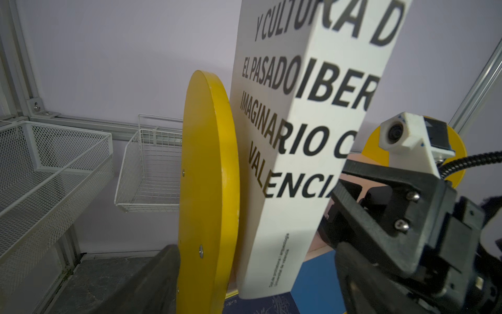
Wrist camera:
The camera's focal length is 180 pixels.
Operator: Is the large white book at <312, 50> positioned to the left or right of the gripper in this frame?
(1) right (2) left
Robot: 1
